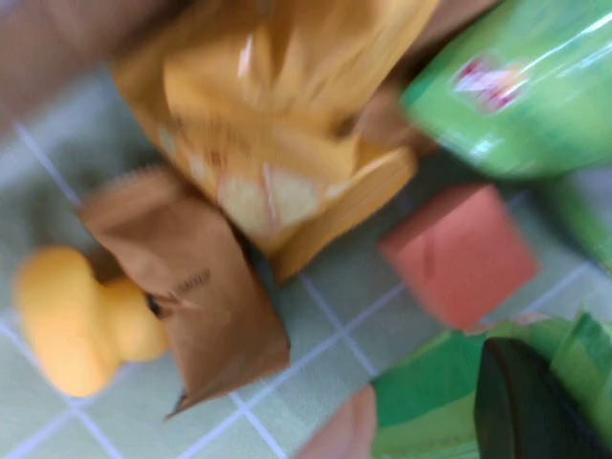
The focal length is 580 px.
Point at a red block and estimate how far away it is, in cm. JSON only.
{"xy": [459, 252], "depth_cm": 20.7}
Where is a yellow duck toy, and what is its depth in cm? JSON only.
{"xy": [67, 316], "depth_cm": 18.7}
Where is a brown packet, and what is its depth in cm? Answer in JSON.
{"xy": [192, 288], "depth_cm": 19.1}
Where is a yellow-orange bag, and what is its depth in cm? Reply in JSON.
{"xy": [278, 143], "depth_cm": 18.0}
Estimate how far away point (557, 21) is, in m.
0.166
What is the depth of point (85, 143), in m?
0.214
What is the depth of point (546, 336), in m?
0.108
